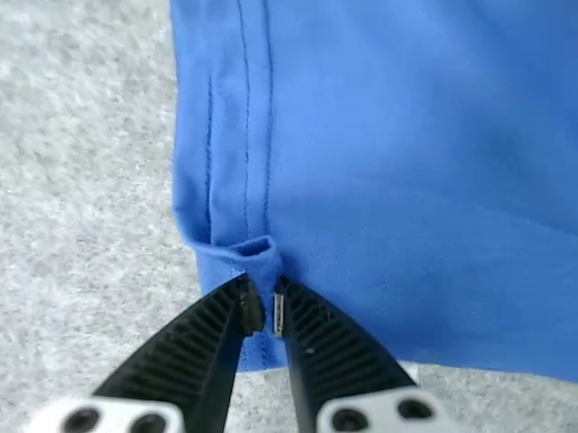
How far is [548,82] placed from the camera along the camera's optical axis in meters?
0.12

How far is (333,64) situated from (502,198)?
6.5 centimetres

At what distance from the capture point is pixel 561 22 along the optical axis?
0.12 m

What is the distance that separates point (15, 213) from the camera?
0.15m

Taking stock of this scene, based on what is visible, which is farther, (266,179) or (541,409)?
(541,409)

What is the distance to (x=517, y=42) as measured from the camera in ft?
0.39

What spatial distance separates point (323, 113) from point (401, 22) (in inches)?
1.33

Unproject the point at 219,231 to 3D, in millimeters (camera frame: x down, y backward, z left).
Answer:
(6, -132, 19)

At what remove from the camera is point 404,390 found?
0.08m

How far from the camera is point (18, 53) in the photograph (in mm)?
134

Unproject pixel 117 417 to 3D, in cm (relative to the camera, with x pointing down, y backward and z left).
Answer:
(3.6, -7.2, 2.8)

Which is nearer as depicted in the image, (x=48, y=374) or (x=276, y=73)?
(x=276, y=73)

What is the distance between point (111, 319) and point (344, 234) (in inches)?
3.68

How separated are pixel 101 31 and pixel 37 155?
0.05 meters

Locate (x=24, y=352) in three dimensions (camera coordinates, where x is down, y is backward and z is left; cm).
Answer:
(5.4, -16.0, 9.9)

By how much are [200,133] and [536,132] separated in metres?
0.10

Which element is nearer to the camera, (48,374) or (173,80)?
(173,80)

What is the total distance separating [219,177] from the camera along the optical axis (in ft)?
0.42

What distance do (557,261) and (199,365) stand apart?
11.2cm

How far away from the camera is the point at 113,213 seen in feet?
0.48

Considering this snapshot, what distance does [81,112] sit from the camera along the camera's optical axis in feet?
0.45
